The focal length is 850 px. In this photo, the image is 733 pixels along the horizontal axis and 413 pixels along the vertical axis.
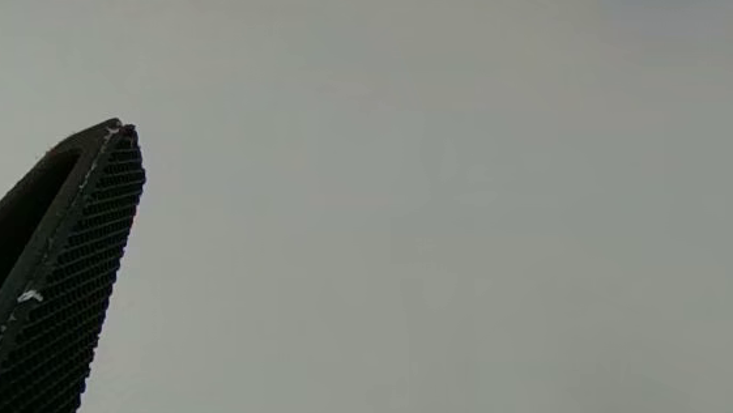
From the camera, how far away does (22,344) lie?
0.087 meters

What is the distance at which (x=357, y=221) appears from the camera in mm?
322

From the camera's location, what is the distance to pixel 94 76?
40.8 cm

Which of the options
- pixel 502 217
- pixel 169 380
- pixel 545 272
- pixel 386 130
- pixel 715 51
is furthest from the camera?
pixel 715 51

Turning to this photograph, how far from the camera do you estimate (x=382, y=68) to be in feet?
1.324

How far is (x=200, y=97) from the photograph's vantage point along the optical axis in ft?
1.283

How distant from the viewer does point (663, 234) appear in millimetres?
310

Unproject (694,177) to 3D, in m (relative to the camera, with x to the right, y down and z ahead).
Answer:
(0.131, -0.012, 0.335)

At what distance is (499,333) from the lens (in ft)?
0.909

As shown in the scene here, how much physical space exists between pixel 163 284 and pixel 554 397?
0.138m

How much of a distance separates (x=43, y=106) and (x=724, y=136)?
30.1 cm

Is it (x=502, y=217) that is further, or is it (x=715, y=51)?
(x=715, y=51)

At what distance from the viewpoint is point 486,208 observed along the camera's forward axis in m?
0.324

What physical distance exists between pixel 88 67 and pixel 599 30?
0.834 ft

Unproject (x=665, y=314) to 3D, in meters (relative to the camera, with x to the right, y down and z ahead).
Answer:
(0.099, 0.036, 0.280)

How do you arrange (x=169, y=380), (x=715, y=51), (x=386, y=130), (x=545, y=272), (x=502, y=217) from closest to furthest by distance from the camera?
(x=169, y=380), (x=545, y=272), (x=502, y=217), (x=386, y=130), (x=715, y=51)

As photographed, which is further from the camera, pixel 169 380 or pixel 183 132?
pixel 183 132

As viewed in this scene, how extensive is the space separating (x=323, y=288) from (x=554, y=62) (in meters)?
0.180

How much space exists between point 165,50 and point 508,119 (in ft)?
0.574

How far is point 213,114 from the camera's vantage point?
14.93 inches

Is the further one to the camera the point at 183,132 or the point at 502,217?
the point at 183,132

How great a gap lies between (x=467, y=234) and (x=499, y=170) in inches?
1.62

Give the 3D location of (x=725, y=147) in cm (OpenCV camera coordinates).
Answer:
(15.1, -2.5, 35.0)
